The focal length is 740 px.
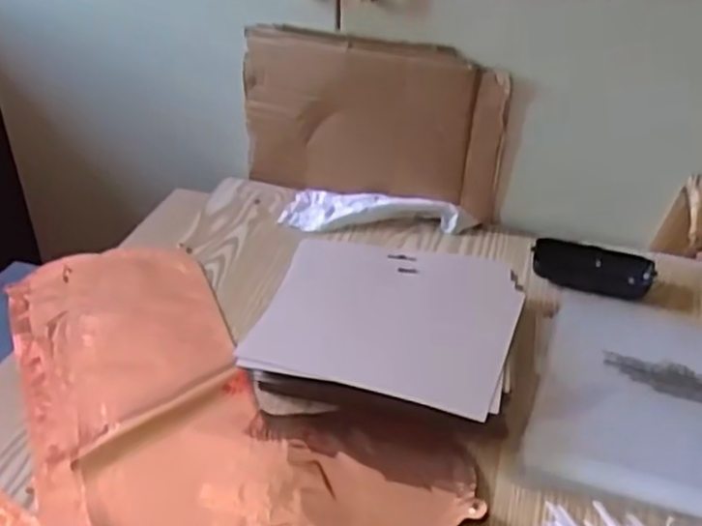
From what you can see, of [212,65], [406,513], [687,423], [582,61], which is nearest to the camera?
[406,513]

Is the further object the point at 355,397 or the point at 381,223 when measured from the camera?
the point at 381,223

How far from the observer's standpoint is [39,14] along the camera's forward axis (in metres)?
1.021

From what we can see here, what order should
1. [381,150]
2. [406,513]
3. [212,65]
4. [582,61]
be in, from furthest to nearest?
1. [212,65]
2. [381,150]
3. [582,61]
4. [406,513]

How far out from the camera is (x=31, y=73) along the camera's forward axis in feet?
3.393

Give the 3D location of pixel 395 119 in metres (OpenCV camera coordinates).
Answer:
(0.048, -0.153, 0.786)

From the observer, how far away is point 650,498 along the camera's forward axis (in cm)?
50.0

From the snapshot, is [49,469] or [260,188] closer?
[49,469]

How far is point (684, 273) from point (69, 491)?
1.935 ft

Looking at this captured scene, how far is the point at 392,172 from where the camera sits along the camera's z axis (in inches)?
32.50

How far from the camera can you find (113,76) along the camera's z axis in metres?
1.140

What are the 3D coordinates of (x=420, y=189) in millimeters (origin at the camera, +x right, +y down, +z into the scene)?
(77, -82, 823)

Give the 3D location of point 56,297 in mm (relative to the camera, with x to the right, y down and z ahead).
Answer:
(-273, 32, 683)

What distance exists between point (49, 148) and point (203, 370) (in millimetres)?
636

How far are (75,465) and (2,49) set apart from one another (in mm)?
699

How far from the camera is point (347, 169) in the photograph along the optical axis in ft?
2.744

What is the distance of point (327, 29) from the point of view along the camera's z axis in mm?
757

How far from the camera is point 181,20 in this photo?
1.184 metres

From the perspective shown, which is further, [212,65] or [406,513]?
[212,65]

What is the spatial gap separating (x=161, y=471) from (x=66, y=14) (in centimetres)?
78.6

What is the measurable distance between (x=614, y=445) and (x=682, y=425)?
0.058 m

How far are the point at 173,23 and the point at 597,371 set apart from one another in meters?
0.893

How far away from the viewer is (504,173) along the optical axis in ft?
2.555
